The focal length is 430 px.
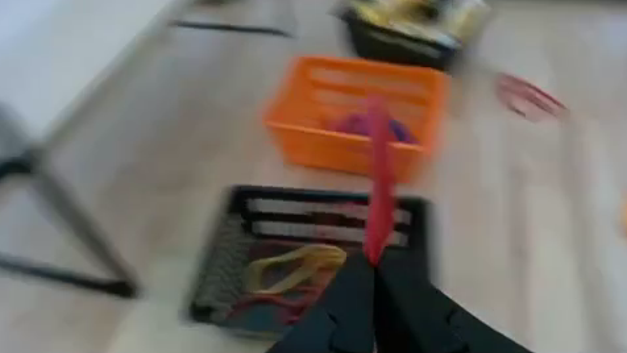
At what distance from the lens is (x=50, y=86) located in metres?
0.278

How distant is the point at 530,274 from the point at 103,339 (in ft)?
1.097

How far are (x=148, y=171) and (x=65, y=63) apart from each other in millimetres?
160

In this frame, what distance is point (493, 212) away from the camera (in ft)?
1.234

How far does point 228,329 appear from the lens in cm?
27.2

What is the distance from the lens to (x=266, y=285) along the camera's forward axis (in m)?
0.336

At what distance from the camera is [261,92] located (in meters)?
0.522

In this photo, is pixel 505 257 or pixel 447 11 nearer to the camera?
pixel 505 257

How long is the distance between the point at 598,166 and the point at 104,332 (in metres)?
0.465

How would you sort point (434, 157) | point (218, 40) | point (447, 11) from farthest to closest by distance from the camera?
point (218, 40), point (447, 11), point (434, 157)

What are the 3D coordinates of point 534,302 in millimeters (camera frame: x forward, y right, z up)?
(315, 169, -96)

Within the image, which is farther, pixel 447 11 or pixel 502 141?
pixel 447 11

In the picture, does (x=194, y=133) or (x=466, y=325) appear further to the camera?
(x=194, y=133)

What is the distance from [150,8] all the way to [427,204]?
0.874 feet

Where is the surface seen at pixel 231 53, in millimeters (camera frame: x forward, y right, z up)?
(588, -111, 166)

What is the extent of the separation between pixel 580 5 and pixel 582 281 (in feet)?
1.634

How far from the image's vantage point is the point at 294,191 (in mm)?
334

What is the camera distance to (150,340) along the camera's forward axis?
31.5 cm

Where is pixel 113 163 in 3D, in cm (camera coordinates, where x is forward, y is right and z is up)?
(44.9, -20.7, 1.3)

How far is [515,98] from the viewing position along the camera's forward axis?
0.488 m

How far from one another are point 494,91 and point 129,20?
1.284 ft

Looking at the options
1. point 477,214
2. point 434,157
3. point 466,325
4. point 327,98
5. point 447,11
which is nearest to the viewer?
point 466,325

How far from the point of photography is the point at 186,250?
1.209 feet
